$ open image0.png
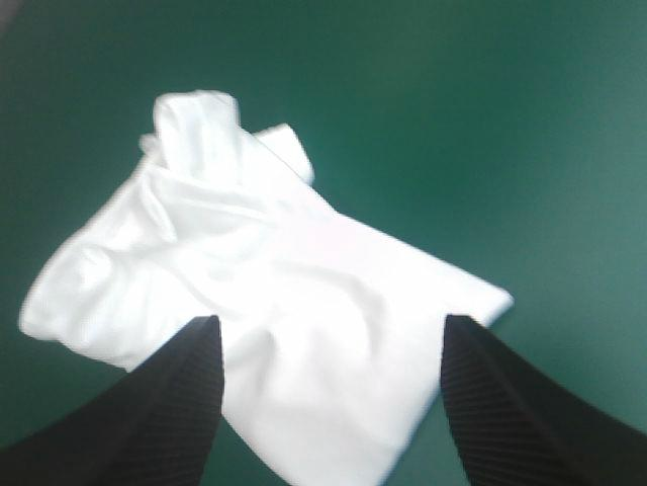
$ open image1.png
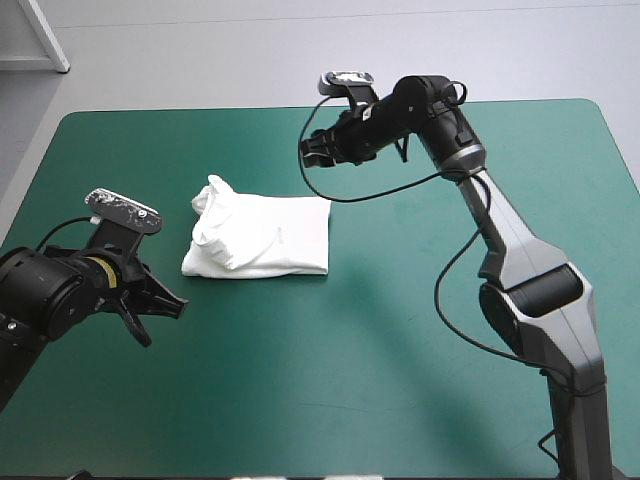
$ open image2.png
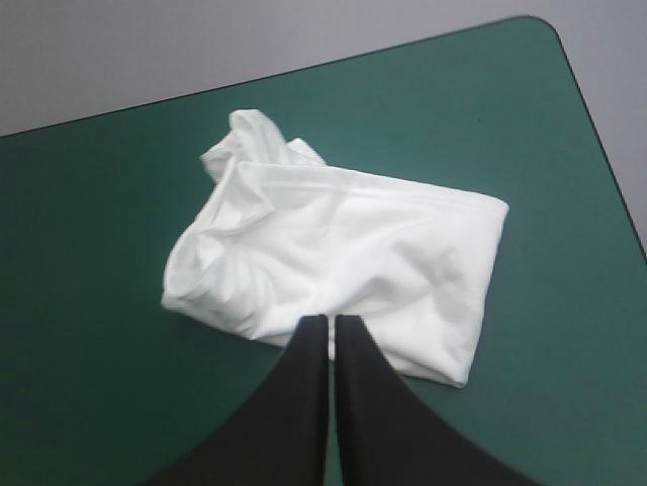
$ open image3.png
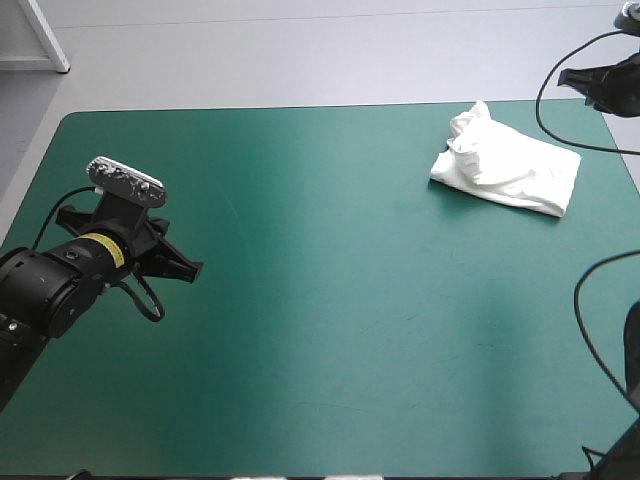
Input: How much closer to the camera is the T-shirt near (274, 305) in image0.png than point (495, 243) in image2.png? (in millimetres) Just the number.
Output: 89
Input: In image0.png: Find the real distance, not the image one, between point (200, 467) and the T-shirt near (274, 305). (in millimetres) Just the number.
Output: 214
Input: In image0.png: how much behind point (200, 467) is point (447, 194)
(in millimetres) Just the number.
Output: 199
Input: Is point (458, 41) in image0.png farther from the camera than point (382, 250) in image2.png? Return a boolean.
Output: false
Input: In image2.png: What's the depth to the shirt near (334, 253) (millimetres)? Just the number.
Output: 428
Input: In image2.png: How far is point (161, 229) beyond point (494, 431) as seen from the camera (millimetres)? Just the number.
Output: 109
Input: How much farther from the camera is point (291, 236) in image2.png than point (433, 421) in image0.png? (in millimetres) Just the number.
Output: 166
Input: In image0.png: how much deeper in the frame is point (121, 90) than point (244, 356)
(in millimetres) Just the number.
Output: 134
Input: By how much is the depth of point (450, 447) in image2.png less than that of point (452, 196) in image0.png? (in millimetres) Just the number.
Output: 235
